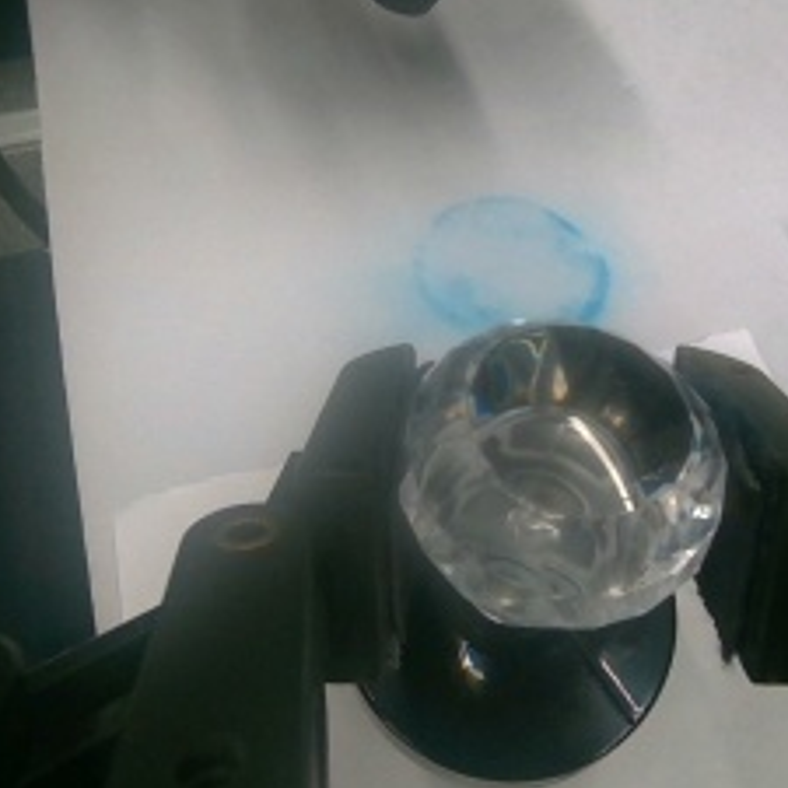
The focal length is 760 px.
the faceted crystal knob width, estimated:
0.035 m
